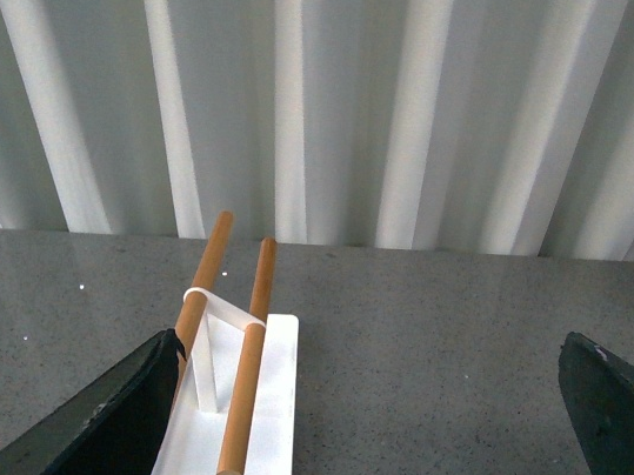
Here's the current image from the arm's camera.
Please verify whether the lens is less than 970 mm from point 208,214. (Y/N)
Y
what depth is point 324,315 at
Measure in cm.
Looks like 53.7 cm.
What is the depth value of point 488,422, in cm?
Point 488,422 sits about 41.2 cm away.
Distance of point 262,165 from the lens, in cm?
I'd say 65.5 cm.
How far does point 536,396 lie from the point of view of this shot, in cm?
Looks like 44.1 cm.
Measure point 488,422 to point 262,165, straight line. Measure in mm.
~426 mm
